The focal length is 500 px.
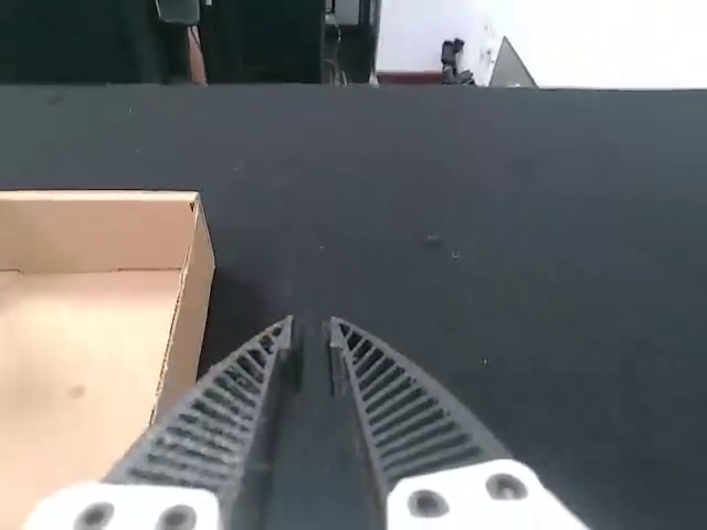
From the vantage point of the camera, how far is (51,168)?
1.101 feet

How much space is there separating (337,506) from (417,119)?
10.75 inches

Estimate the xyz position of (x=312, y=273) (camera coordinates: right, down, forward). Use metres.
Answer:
(-0.019, 0.007, 0.278)

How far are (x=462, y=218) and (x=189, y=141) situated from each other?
0.196m

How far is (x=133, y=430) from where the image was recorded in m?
0.219

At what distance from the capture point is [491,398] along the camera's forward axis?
231mm

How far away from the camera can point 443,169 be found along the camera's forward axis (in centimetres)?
33.7

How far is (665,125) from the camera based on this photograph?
0.371 meters

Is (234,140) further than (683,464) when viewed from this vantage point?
Yes

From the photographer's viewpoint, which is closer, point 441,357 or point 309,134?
point 441,357

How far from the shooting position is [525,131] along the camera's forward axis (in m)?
0.365

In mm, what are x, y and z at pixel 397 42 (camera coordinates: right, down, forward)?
(168, -717, 1659)

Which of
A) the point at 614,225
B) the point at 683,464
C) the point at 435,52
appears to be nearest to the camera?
the point at 683,464

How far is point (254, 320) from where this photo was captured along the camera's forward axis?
257 mm

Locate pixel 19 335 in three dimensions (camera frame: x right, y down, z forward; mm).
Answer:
(-162, 37, 250)

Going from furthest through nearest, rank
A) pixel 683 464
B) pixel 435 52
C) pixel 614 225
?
pixel 435 52, pixel 614 225, pixel 683 464

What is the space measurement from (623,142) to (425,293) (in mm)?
203

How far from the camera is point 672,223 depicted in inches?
12.06

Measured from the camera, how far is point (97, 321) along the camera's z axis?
25.5 cm

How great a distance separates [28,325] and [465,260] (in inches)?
9.16

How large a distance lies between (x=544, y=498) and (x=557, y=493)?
0.496 feet

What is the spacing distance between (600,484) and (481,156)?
0.216 m
